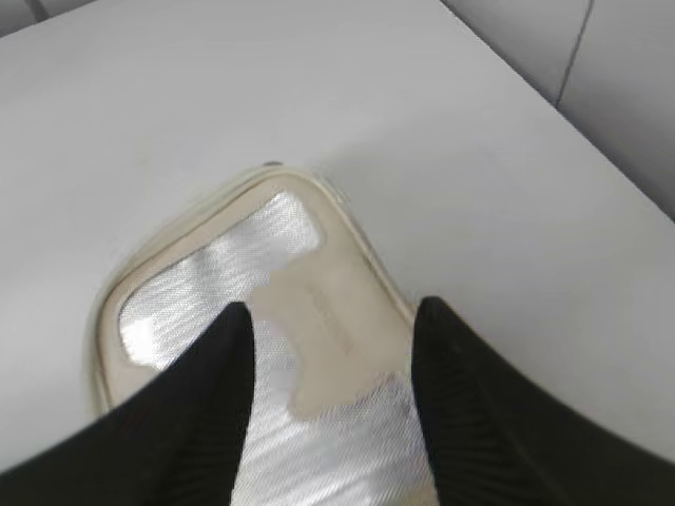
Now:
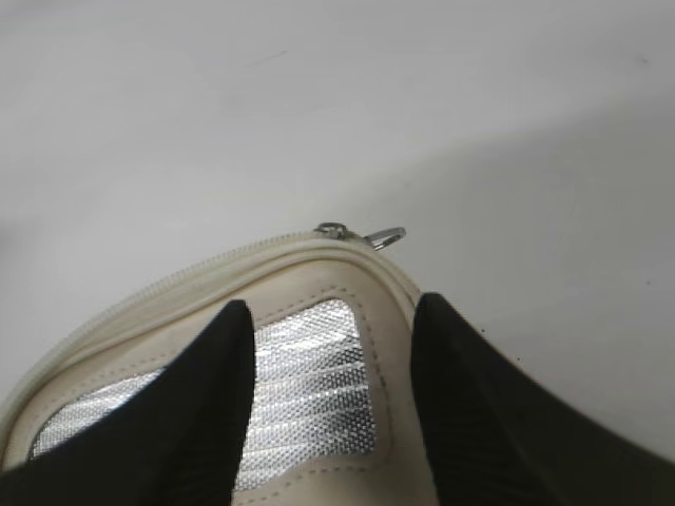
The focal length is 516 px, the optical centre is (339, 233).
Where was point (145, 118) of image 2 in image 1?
[74, 170]
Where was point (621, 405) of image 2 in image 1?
[429, 252]
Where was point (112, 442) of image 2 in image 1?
on the gripper
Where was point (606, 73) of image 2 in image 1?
[384, 96]
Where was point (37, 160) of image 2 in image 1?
out of view
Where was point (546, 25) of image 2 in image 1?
[346, 76]
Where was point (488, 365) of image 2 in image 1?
on the gripper
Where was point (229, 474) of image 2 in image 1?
on the gripper
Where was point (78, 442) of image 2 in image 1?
on the gripper
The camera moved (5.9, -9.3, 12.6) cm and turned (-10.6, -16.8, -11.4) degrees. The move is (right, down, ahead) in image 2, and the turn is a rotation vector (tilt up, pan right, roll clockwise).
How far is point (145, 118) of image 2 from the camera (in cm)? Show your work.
In image 1: (74, 170)
Lens distortion: small
Without the rotation = (74, 170) rotated by (10.6, 16.8, 11.4) degrees = (262, 46)
Shift in x = 262 − 145 = 117 px
Pixels from centre = 262 − 339 = -77 px
Depth = (focal length × move right − pixels from centre × move ahead) ÷ shift = (516 × 5.9 − (-77) × 12.6) ÷ 117 = (3044.4 − (-970.2)) ÷ 117 = 4014.6 ÷ 117 = 34.3 cm
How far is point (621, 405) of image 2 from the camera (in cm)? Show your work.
In image 1: (429, 252)
Lens distortion: small
Without the rotation = (429, 252) rotated by (10.6, 16.8, 11.4) degrees = (603, 189)
Shift in y = 189 − 405 = -216 px
Pixels from centre = 189 − 233 = -44 px
Depth = (focal length × move down − pixels from centre × move ahead) ÷ shift = (516 × (-9.3) − (-44) × 12.6) ÷ (-216) = (-4798.8 − (-554.4)) ÷ (-216) = -4244.4 ÷ (-216) = 19.6 cm
